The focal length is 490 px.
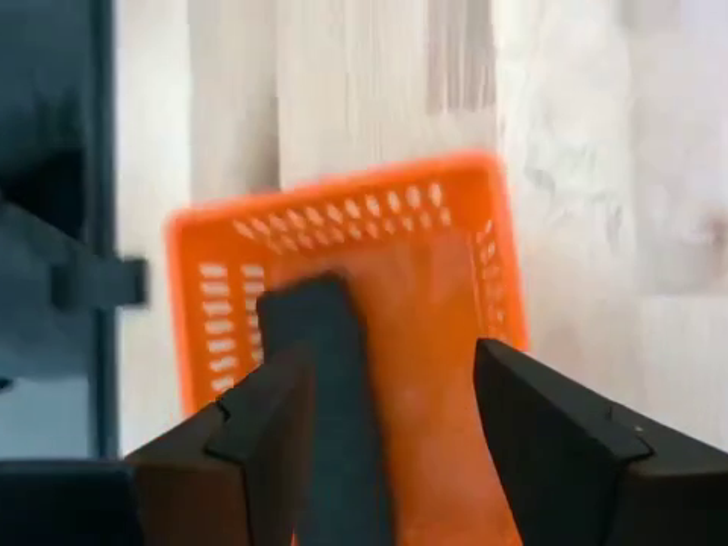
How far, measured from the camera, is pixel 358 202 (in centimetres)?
15.7

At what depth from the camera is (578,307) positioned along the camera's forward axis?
18.0 centimetres

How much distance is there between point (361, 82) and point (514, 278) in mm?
114

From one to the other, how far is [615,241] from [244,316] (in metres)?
0.139

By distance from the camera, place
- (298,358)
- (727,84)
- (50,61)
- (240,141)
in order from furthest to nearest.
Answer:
(50,61) → (240,141) → (727,84) → (298,358)

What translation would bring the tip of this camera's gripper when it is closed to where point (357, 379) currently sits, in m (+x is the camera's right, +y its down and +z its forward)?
(-0.009, 0.019, 0.067)

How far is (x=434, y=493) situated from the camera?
18.9 centimetres

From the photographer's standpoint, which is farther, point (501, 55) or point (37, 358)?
point (37, 358)

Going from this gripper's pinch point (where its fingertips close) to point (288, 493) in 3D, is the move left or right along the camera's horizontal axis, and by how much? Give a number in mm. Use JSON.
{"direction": "left", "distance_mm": 18}

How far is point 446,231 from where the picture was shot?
0.620 feet

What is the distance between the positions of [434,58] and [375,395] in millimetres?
137

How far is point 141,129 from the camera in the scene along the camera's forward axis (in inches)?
9.31

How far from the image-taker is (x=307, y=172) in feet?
0.696

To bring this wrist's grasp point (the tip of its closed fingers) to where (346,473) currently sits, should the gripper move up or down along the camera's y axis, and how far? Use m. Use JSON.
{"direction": "down", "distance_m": 0.053}

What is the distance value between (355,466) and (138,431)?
120 mm

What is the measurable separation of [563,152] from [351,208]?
85mm

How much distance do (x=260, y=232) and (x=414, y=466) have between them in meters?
0.108

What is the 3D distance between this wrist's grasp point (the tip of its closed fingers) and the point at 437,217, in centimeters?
7.9

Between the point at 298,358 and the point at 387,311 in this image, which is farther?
the point at 387,311

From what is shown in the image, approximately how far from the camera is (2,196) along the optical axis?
56.4cm

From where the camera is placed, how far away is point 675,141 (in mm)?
174

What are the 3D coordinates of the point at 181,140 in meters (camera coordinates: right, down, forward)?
(-0.088, -0.063, 0.230)

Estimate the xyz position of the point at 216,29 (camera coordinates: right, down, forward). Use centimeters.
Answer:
(-7.0, -11.5, 22.8)

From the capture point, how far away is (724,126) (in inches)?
6.72

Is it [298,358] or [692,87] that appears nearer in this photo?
[298,358]

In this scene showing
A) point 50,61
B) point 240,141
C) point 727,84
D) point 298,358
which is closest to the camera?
point 298,358

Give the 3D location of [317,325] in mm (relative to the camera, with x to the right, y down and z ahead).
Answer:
(-17, 19, 180)
